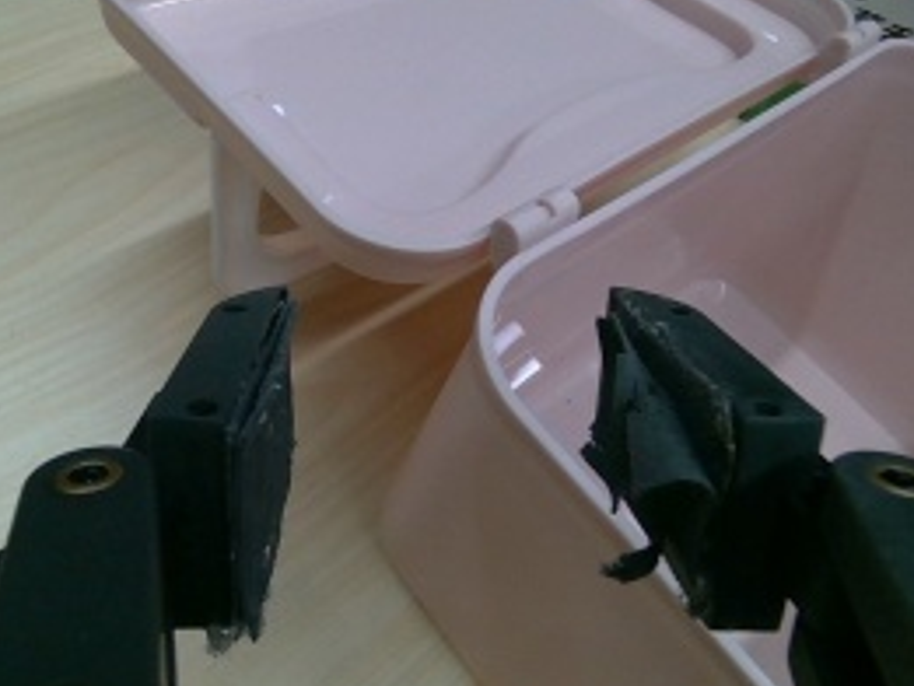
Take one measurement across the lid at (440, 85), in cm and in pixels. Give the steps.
True size ~ 18.3 cm
Edge pixels: (166, 85), (775, 85)
Size in the image = 775 - 166 = 609 px
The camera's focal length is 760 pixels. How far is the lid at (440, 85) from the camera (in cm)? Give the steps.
Distance from the camera = focal length * true size / size in the image = 760 * 18.3 / 609 = 22.8 cm
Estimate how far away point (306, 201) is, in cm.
16.9
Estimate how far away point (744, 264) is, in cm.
32.1
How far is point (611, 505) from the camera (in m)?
0.126
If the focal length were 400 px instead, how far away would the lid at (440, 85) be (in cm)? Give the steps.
Distance from the camera = focal length * true size / size in the image = 400 * 18.3 / 609 = 12.0 cm
